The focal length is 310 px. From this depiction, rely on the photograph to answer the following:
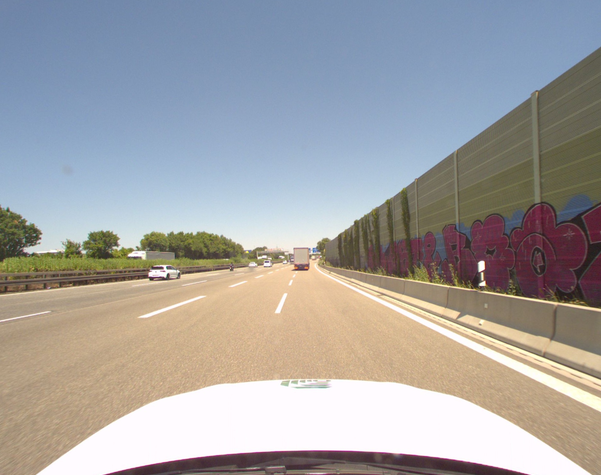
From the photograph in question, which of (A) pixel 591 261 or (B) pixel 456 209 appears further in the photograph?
(B) pixel 456 209

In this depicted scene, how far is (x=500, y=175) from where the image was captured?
9242 mm

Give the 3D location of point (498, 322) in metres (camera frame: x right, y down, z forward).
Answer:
(3.95, 1.69, 6.07)

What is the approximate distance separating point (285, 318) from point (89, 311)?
7040 mm

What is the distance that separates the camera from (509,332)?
563 centimetres

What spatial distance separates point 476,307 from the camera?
6908 mm

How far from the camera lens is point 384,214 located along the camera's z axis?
2193 cm

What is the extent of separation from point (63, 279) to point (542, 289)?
87.2 feet

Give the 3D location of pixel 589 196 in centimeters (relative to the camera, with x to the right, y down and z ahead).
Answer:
(590, -80, 639)

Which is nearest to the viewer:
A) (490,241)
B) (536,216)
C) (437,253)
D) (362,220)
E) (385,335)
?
(385,335)

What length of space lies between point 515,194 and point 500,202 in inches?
23.1

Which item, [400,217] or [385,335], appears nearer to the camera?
[385,335]

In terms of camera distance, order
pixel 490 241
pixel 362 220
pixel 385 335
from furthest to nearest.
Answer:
pixel 362 220
pixel 490 241
pixel 385 335

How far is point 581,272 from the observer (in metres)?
6.51

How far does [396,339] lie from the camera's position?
6.02 m

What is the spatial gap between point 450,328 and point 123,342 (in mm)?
6959

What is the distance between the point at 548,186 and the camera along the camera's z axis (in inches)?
292

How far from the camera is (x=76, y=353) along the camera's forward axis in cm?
539

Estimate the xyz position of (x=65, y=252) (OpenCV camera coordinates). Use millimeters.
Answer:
(-40385, 2657, 53457)

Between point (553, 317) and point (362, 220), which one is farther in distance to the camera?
point (362, 220)

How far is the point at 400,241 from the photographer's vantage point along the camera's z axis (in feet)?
60.2

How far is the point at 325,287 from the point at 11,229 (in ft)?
148

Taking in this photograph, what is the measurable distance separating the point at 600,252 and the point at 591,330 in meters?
2.90
